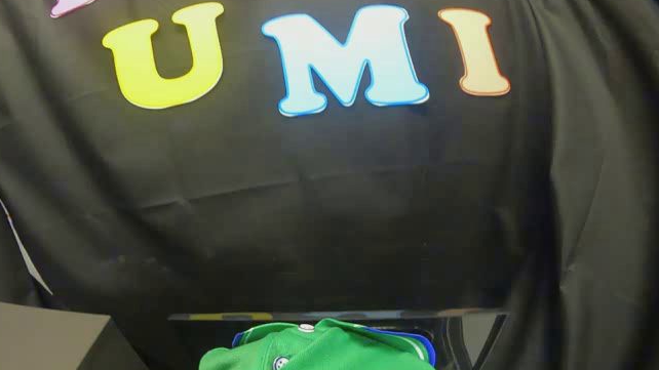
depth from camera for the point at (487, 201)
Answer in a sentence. The photo places the point at (487, 201) at a depth of 87.7 centimeters.
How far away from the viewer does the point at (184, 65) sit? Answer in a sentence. Relative to the camera, the point at (184, 65) sits at a depth of 73.0 centimeters.
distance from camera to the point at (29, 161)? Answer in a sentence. The point at (29, 161) lies at roughly 67.0 centimeters from the camera.
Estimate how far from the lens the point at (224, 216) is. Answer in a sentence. The photo places the point at (224, 216) at a depth of 82.1 centimeters.
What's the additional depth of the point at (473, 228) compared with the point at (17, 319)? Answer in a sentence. Compared with the point at (17, 319), the point at (473, 228) is farther from the lens by 62.2 centimeters.
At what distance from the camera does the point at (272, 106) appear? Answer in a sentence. The distance from the camera to the point at (272, 106) is 76.9 centimeters.
